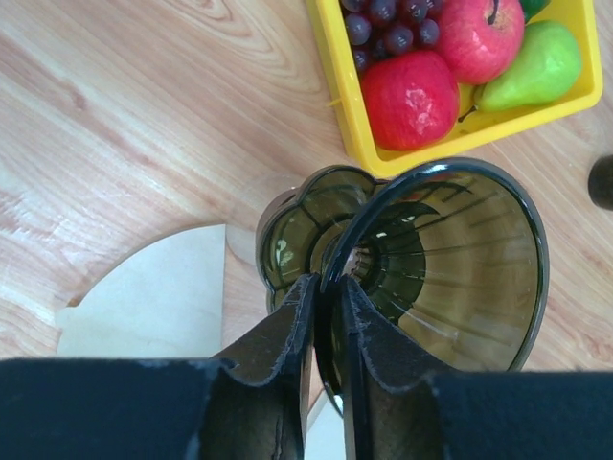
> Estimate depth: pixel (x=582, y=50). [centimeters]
Approx. 34.8 cm
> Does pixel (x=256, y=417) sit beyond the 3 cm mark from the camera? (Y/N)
Y
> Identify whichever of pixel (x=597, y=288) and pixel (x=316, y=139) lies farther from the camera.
Pixel (x=597, y=288)
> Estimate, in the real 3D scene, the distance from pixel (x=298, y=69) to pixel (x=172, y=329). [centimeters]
Approx. 22.6 cm
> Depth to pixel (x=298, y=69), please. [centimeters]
Approx. 33.4 cm
